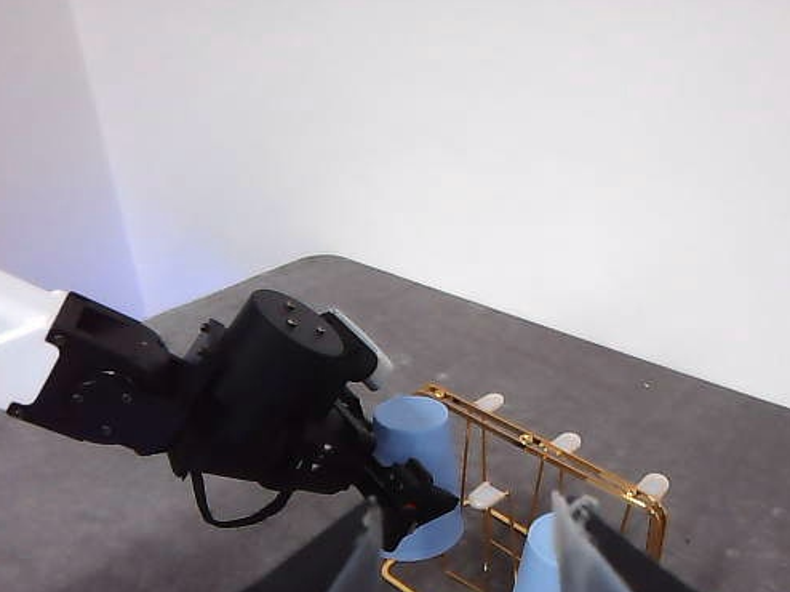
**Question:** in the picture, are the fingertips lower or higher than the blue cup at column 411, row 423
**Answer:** In the picture, the fingertips appear lower than the blue cup at column 411, row 423.

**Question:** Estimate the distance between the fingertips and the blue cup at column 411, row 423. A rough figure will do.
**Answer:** It's 0.32 m.

